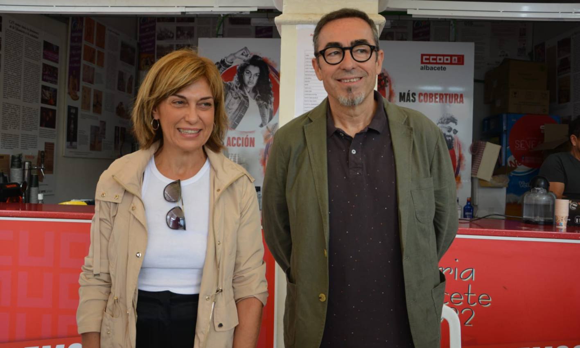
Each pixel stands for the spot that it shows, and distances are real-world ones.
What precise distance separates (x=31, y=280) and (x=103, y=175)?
5.85 feet

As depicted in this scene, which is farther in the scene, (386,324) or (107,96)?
(107,96)

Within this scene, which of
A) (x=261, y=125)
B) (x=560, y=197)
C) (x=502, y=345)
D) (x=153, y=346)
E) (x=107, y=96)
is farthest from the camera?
(x=107, y=96)

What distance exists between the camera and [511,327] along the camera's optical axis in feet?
9.30

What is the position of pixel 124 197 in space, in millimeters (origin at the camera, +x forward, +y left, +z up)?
(1475, 495, -72)

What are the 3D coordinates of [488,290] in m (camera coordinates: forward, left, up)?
(2.85, -1.14, -0.68)

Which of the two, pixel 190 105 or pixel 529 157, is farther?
pixel 529 157

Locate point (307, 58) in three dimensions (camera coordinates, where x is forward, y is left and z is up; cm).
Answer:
(269, -10, 63)

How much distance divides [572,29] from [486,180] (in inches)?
76.4

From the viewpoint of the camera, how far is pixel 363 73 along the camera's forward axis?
1.54m

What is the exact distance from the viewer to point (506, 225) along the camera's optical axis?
10.1 ft

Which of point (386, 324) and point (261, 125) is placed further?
point (261, 125)

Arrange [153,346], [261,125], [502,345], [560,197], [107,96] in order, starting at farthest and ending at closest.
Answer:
[107,96], [261,125], [560,197], [502,345], [153,346]

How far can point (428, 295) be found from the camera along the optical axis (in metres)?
1.53

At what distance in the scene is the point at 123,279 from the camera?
1.44 meters

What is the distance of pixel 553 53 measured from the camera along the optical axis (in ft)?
18.6

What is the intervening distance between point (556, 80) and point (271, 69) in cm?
330

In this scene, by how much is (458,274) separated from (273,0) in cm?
199

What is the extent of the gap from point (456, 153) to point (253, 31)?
9.29 feet

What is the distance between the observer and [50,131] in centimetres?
506

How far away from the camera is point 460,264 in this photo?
2.86m

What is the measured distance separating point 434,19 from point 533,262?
391 cm

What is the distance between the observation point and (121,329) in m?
1.42
